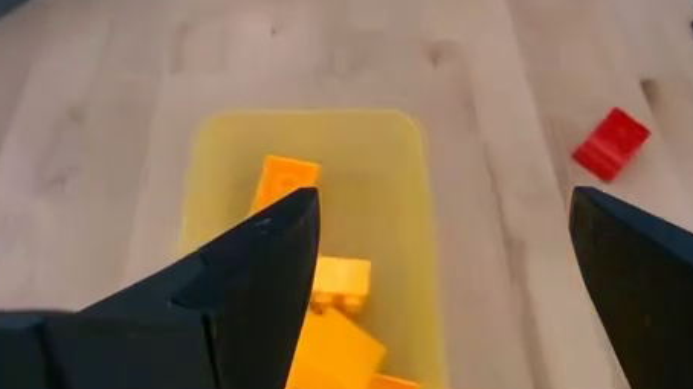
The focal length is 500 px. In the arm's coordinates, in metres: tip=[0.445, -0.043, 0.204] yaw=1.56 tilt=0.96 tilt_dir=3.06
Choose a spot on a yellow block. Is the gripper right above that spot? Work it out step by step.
Yellow block: pixel (339, 354)
Where the gripper would land: (385, 370)
Gap right in the picture: about -0.025 m
Gap up in the picture: about 0.002 m
Picture right, in the arm's axes = (cos(yaw), sin(yaw)) = (cos(1.56), sin(1.56)) = (0.011, 1.000)
Picture up, in the arm's axes = (-sin(yaw), cos(yaw)) = (-1.000, 0.011)
Move = gap right * picture right + gap up * picture up = -0.025 * (0.011, 1.000) + 0.002 * (-1.000, 0.011) = (-0.002, -0.025) m
Target = tip + move = (0.445, -0.043) + (-0.002, -0.025) = (0.443, -0.068) m
Length of the move = sqrt((-0.002)^2 + (-0.025)^2) = 0.025 m
Lined up (within 0.02 m)? 0.025 >= 0.02, so no
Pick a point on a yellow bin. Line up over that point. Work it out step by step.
Yellow bin: pixel (362, 142)
Where the gripper would land: (385, 370)
Gap right in the picture: about -0.018 m
Gap up in the picture: about 0.122 m
Picture right, in the arm's axes = (cos(yaw), sin(yaw)) = (cos(1.56), sin(1.56)) = (0.011, 1.000)
Picture up, in the arm's axes = (-sin(yaw), cos(yaw)) = (-1.000, 0.011)
Move = gap right * picture right + gap up * picture up = -0.018 * (0.011, 1.000) + 0.122 * (-1.000, 0.011) = (-0.122, -0.017) m
Target = tip + move = (0.445, -0.043) + (-0.122, -0.017) = (0.323, -0.060) m
Length of the move = sqrt((-0.122)^2 + (-0.017)^2) = 0.123 m
Already lined up (within 0.02 m)? 0.123 >= 0.02, so no
